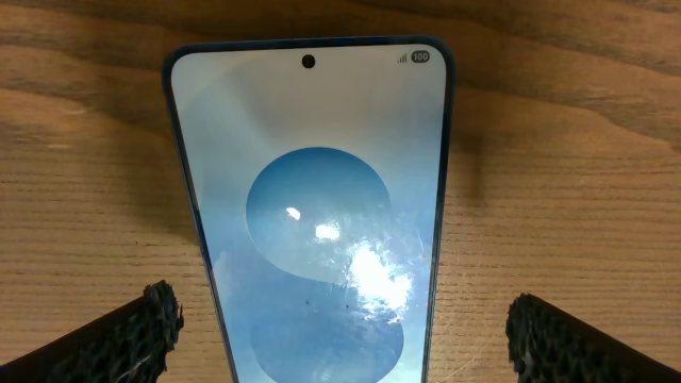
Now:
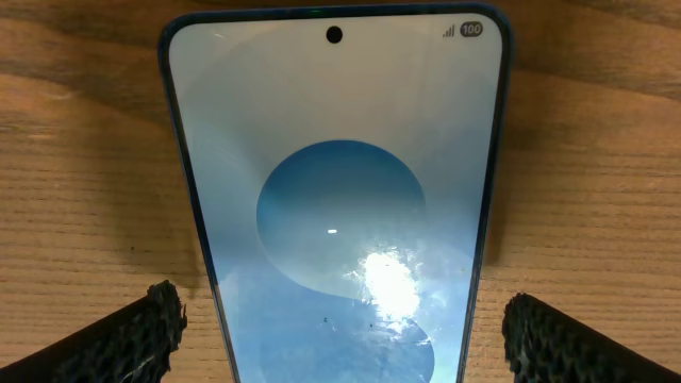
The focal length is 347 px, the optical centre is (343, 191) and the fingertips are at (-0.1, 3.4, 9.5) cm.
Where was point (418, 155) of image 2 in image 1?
[381, 159]
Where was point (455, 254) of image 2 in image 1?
[417, 243]
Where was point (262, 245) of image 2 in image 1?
[251, 236]
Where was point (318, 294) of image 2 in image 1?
[300, 279]
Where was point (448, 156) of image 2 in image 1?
[406, 160]
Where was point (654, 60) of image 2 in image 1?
[575, 79]
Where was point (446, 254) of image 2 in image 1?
[409, 243]
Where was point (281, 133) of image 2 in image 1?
[266, 141]
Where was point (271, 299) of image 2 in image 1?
[260, 284]
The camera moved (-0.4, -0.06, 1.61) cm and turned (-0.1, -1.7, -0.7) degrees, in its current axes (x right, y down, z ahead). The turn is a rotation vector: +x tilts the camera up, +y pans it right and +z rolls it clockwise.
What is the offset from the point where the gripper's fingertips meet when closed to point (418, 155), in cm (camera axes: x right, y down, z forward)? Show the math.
Match in image 1: (381, 159)
Lens distortion: small
With the camera's turn undone = (381, 159) rotated by (0.1, 1.7, 0.7) degrees = (392, 159)
Disparity in x = 392 - 418 = -26 px
Pixels from centre = 392 - 343 = 49 px
Depth = (focal length · move right - pixels from centre · move ahead) / disparity = (347 · (-0.4) - 49 · 1.61) / (-26) = (-138.8 - 78.89) / (-26) = -217.69 / (-26) = 8.4 cm
Right of the camera = (x - centre x) · depth / focal length = (418 - 343) · 8.4 / 347 = 1.8 cm
Down from the camera = (y - centre y) · depth / focal length = (155 - 191) · 8.4 / 347 = -0.9 cm
Offset = (right, down, depth) - fingertips = (1.8, -0.9, 8.4) - (-0.1, 3.4, 9.5) = (1.9, -4.3, -1.1) cm
If I closed now, would that point be between the fingertips? no
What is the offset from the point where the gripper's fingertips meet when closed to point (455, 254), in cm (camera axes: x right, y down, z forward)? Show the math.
Match in image 1: (417, 243)
Lens distortion: small
With the camera's turn undone = (417, 243) rotated by (0.1, 1.7, 0.7) degrees = (427, 244)
Disparity in x = 427 - 455 = -28 px
Pixels from centre = 427 - 343 = 84 px
Depth = (focal length · move right - pixels from centre · move ahead) / disparity = (347 · (-0.4) - 84 · 1.61) / (-28) = (-138.8 - 135.24) / (-28) = -274.04 / (-28) = 9.8 cm
Right of the camera = (x - centre x) · depth / focal length = (455 - 343) · 9.8 / 347 = 3.2 cm
Down from the camera = (y - centre y) · depth / focal length = (254 - 191) · 9.8 / 347 = 1.8 cm
Offset = (right, down, depth) - fingertips = (3.2, 1.8, 9.8) - (-0.1, 3.4, 9.5) = (3.3, -1.6, 0.3) cm
If I closed now, would that point be between the fingertips? maybe
